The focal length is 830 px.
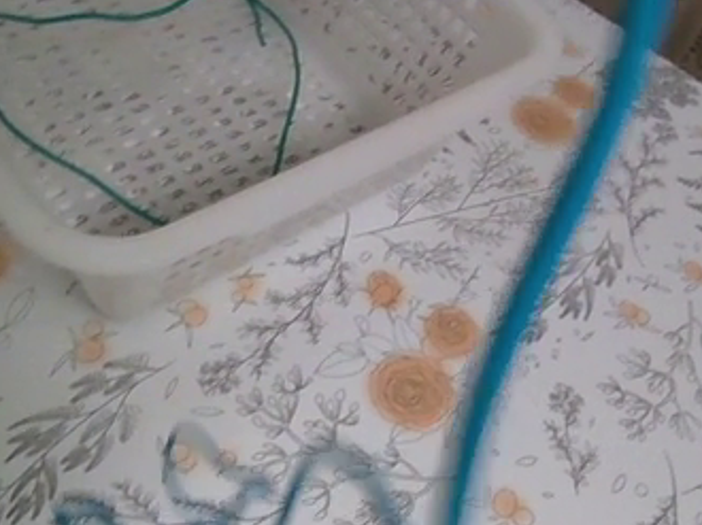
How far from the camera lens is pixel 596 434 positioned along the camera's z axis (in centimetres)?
38.5

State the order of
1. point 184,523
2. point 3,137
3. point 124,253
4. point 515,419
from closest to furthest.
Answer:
point 124,253 → point 184,523 → point 515,419 → point 3,137

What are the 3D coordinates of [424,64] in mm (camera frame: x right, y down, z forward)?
(39, -104, 441)

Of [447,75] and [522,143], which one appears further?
[522,143]

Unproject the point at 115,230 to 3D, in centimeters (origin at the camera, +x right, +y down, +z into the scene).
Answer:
(-10.9, -1.4, 39.1)

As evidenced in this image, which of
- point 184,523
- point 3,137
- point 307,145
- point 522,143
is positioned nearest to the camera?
point 184,523

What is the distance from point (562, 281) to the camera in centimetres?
43.8

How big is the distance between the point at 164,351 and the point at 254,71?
18.6cm

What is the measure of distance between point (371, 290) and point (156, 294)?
10.9 centimetres

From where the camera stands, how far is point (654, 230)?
0.475 metres

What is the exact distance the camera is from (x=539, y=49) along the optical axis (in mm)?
376

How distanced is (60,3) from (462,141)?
239 millimetres

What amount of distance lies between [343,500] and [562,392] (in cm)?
12.4

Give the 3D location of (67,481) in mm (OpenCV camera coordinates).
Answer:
(-110, 85, 324)

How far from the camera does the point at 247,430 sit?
0.352m

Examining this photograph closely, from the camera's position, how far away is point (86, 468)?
329 millimetres

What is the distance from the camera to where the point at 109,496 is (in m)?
0.324

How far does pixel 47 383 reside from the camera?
346 millimetres

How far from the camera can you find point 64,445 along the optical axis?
0.332 meters

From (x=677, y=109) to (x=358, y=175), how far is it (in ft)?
1.081

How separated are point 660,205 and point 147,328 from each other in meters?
0.307

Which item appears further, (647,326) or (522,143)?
(522,143)
